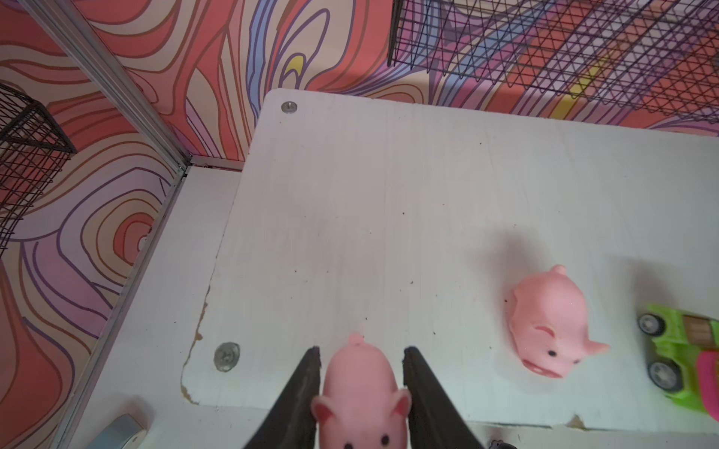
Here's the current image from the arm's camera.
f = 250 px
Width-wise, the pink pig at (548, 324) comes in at 4 cm.
